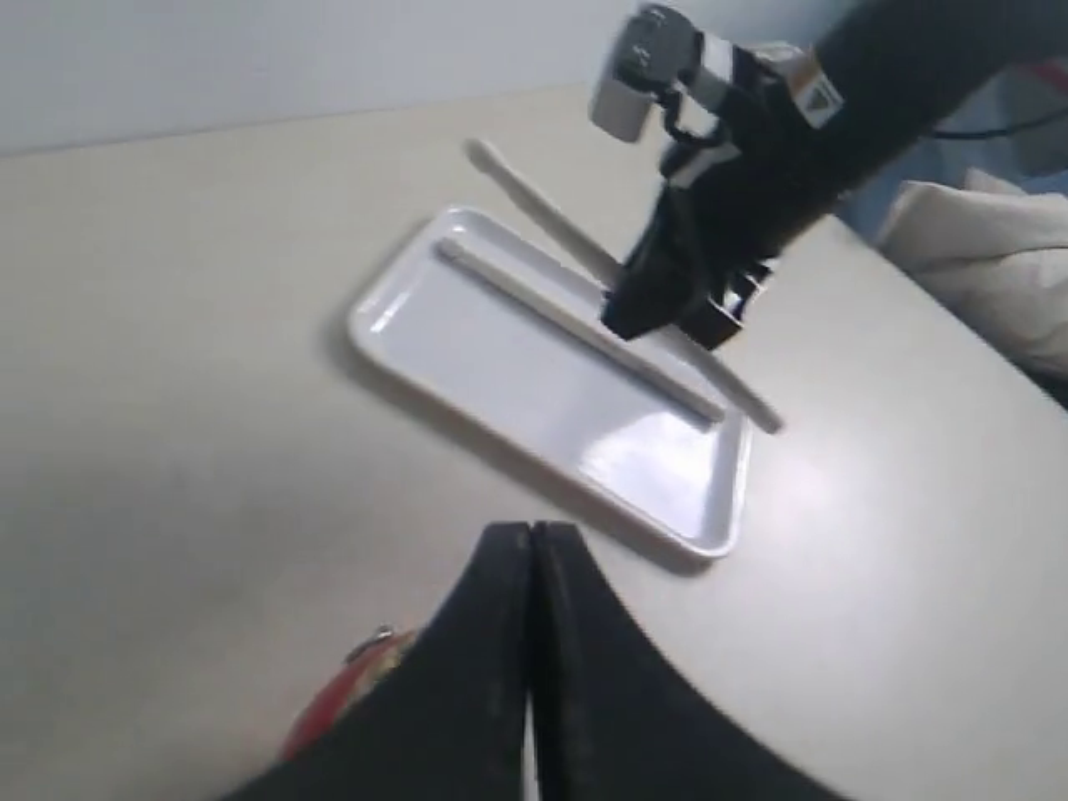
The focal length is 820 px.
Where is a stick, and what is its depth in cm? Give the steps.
Position in the image: (451, 249)
Edge pixels: (439, 240), (723, 418)
Apparent span = √((723 - 439)² + (418 - 240)²) = 335 px
Real span ≈ 23.6 cm
Depth = focal length × real span / apparent span = 820 × 23.6 / 335 = 57.8 cm
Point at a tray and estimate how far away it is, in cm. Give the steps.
Position in the image: (431, 324)
Edge pixels: (391, 265), (743, 483)
Apparent span = √((743 - 391)² + (483 - 265)²) = 414 px
Real span ≈ 26.9 cm
Depth = focal length × real span / apparent span = 820 × 26.9 / 414 = 53.3 cm
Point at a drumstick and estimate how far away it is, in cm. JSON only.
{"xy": [488, 159], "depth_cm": 68.6}
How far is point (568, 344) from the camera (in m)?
0.56
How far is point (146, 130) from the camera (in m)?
0.52
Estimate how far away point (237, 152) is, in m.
0.55
